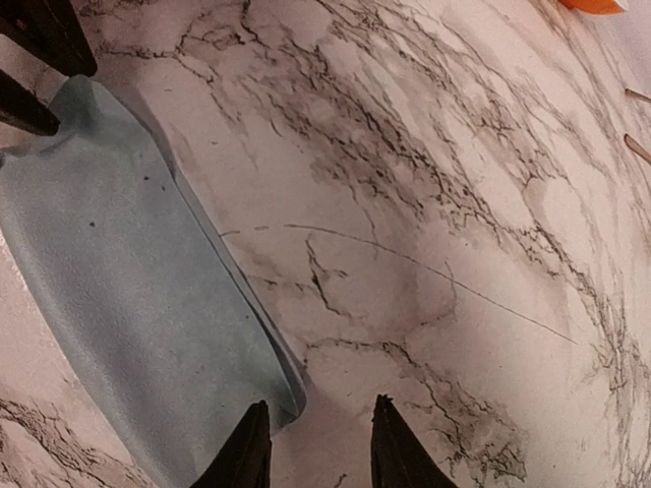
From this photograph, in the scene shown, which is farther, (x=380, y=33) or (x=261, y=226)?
(x=380, y=33)

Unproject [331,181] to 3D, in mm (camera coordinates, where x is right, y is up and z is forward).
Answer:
(5, 22, 130)

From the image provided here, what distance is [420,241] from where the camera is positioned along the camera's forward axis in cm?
13.8

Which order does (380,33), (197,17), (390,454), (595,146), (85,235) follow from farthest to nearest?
1. (595,146)
2. (380,33)
3. (197,17)
4. (85,235)
5. (390,454)

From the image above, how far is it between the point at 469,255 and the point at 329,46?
0.111 metres

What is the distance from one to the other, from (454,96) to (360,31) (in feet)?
0.184

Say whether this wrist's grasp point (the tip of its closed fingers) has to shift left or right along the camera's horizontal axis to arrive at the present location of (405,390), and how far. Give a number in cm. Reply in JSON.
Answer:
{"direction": "right", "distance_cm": 3.4}

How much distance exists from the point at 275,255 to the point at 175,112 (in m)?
0.064

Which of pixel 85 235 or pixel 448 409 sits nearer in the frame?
pixel 85 235

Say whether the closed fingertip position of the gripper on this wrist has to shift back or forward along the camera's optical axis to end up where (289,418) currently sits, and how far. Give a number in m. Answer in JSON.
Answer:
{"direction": "forward", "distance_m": 0.020}

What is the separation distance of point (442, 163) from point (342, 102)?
0.052 m

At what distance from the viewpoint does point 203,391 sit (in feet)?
0.347

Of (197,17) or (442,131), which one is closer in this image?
(197,17)

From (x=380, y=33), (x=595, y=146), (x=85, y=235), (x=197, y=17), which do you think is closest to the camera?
(x=85, y=235)

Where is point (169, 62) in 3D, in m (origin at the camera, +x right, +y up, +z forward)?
(-0.057, 0.069, 0.116)

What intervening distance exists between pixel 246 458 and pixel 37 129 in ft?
0.327

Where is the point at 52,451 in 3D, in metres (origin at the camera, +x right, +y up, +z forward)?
(-0.094, -0.075, 0.084)

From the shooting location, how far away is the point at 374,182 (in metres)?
0.135

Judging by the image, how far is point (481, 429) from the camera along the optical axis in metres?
0.138

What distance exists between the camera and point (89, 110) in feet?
0.340

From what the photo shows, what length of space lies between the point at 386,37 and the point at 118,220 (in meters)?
0.143

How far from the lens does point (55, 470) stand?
8.3 centimetres

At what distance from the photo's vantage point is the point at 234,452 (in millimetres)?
67

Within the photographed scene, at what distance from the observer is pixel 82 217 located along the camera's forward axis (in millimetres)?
100

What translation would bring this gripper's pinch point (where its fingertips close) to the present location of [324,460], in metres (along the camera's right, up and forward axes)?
(0.002, -0.030, 0.021)

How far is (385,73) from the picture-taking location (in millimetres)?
145

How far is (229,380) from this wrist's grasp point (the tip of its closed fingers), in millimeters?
35
